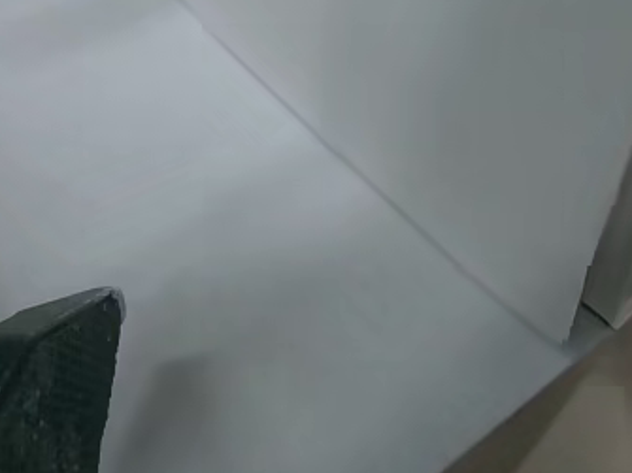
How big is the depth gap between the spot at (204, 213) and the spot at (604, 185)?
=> 0.050 m.
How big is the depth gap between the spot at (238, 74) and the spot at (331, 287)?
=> 0.029 m.
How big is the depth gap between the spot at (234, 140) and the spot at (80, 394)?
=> 0.054 m.
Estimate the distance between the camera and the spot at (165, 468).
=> 0.102 m.
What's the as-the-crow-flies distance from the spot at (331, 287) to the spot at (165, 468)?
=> 0.036 m.
